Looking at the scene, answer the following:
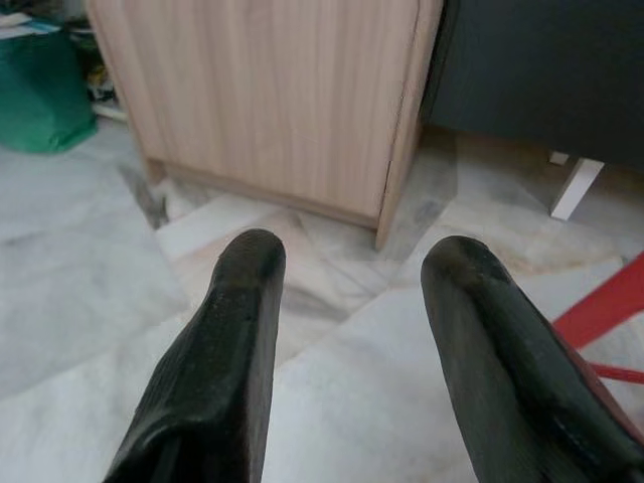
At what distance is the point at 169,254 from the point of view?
845 millimetres

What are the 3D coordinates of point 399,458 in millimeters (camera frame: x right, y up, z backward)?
(112, -320, -599)

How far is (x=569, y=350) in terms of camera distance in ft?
0.21

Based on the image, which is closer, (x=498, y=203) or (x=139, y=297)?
(x=139, y=297)

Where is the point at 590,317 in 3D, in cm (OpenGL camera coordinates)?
(27.3, -7.8, -41.6)

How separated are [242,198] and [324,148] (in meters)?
0.30

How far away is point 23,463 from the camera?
57.9cm

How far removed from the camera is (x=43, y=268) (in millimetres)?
814

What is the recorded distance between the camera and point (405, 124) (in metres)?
0.67

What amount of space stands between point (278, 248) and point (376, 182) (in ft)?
2.21

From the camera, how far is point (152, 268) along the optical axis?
0.82m

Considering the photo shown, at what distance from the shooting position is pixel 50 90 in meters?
1.00

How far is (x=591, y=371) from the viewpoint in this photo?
6.2 cm

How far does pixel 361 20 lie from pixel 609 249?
0.76m

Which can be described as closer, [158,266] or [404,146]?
[404,146]

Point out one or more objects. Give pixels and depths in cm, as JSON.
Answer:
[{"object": "floor", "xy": [92, 292], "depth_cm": 77.9}]

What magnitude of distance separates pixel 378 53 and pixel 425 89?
0.22m

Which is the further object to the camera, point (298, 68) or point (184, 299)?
point (184, 299)
